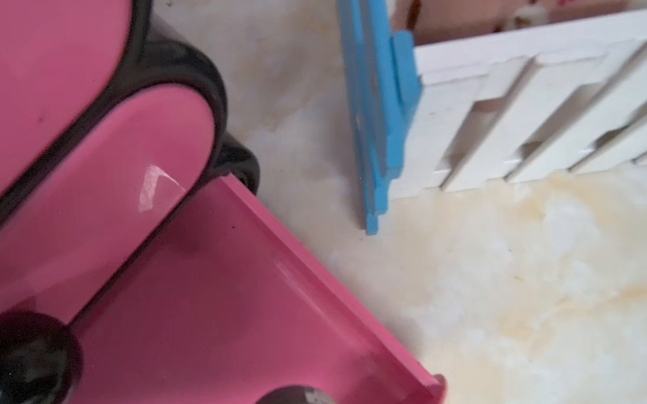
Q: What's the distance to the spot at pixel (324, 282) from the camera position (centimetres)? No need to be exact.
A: ~16 centimetres
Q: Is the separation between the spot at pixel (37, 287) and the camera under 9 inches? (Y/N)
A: Y
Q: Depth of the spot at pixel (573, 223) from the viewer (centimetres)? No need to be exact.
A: ~21 centimetres
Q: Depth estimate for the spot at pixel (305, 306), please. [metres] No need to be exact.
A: ~0.19 metres
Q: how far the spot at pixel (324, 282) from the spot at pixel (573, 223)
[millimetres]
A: ~134 millimetres
